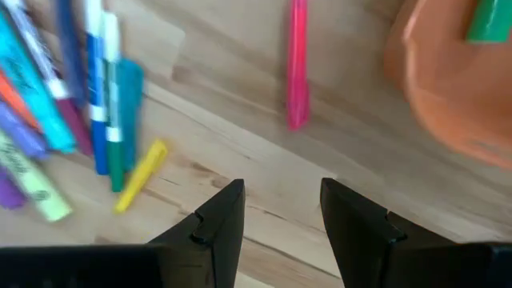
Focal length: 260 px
The pink marker at (298,104): still ahead of the fingertips after they advance 10 cm in the direction they face?
Nope.
Q: how far are the fingertips from the green marker at (33,182)?
22.6 cm.
how far is the pink marker at (298,104) off the gripper line vertically in the hand cam
1.9 cm up.
hmm, the pink marker at (298,104)... left of my hand or right?
Right.
sideways move needed to align with the yellow marker at (148,165)?
9.9 cm left.
How far does the hand need to go straight ahead to be even with the yellow marker at (148,165)?
8.9 cm.
